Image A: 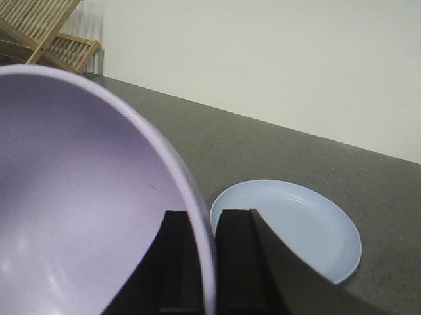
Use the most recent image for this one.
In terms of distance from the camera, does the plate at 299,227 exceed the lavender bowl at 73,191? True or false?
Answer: True
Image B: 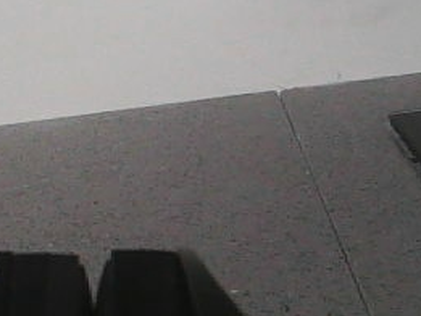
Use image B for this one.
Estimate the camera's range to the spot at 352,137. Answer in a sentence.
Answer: It's about 54.4 centimeters away.
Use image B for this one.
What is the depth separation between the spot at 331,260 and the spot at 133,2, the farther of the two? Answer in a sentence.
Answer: Depth difference is 22.9 centimeters.
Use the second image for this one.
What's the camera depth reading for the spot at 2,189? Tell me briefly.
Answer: 52.5 centimeters from the camera.
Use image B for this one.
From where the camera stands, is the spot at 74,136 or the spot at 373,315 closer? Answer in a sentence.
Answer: The nearer one is the spot at 373,315.
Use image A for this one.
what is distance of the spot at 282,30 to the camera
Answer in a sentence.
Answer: The depth is 80.5 centimeters.
